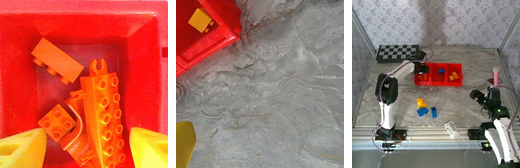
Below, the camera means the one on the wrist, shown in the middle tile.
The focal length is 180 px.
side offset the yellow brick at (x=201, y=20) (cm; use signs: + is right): -13.5
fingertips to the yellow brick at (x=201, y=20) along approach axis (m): 0.234
